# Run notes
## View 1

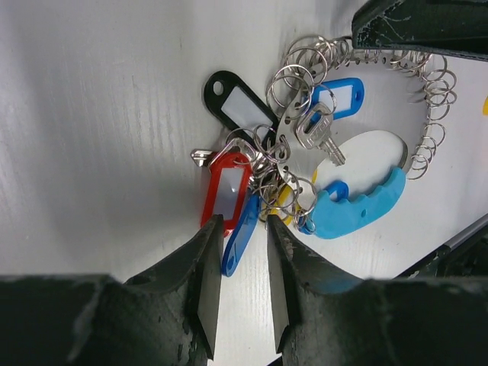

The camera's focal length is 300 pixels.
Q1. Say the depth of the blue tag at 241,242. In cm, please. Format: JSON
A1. {"result_cm": 14.7}

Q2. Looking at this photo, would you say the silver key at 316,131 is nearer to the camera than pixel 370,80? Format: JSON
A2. {"result": true}

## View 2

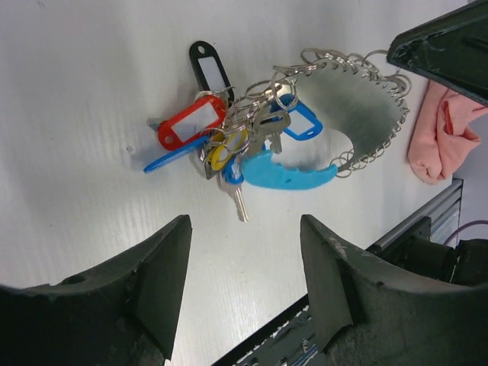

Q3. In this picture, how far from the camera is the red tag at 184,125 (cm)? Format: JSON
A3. {"result_cm": 19.6}

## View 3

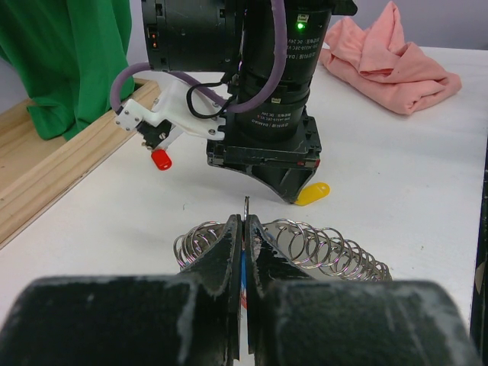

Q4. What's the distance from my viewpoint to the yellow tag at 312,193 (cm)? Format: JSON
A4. {"result_cm": 34.8}

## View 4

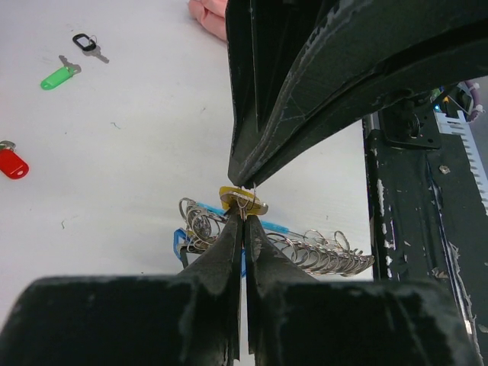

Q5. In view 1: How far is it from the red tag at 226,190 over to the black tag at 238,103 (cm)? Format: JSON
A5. {"result_cm": 4.2}

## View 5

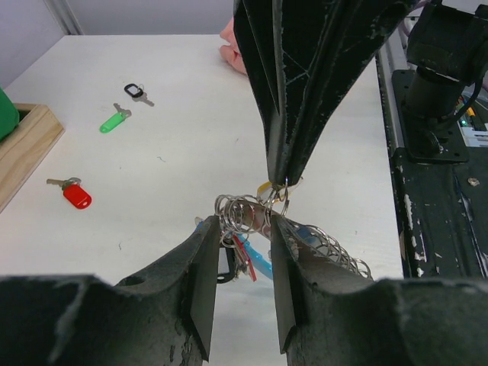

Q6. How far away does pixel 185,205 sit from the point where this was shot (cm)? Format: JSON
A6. {"result_cm": 36.7}

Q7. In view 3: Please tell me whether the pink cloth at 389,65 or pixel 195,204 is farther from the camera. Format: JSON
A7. {"result": "pink cloth at 389,65"}

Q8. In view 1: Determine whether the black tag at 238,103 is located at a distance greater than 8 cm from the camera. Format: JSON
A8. {"result": true}

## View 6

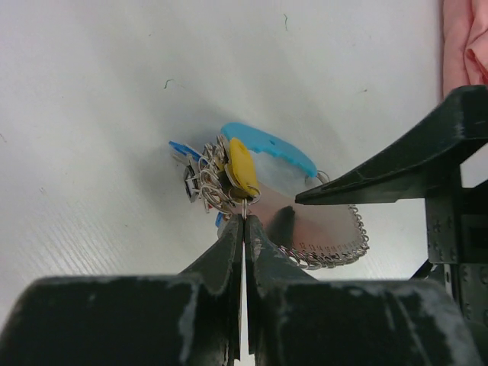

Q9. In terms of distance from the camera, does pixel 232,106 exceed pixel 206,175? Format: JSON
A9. {"result": true}

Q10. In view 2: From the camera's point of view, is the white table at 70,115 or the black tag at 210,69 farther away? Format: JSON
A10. {"result": "black tag"}

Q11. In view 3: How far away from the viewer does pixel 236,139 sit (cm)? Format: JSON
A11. {"result_cm": 24.7}

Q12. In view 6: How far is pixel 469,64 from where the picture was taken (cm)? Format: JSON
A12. {"result_cm": 34.0}

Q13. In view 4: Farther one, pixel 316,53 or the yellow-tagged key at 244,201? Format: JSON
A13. {"result": "yellow-tagged key at 244,201"}

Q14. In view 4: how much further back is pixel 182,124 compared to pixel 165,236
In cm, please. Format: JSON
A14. {"result_cm": 8.0}

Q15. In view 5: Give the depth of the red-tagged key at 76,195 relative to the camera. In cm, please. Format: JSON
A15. {"result_cm": 38.6}

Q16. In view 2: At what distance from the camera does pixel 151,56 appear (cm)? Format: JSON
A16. {"result_cm": 18.0}

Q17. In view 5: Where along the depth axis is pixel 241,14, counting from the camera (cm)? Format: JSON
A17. {"result_cm": 12.7}

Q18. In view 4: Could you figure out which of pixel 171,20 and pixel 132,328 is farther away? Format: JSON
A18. {"result": "pixel 171,20"}

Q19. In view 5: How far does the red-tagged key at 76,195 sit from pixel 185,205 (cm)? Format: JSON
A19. {"result_cm": 15.0}

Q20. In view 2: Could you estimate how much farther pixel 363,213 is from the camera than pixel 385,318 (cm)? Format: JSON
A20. {"result_cm": 32.8}

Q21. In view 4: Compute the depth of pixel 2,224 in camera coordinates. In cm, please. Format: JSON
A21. {"result_cm": 28.9}

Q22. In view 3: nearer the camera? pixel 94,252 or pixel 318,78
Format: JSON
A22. {"result": "pixel 94,252"}

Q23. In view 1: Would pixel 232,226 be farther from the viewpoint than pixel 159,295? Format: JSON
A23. {"result": true}

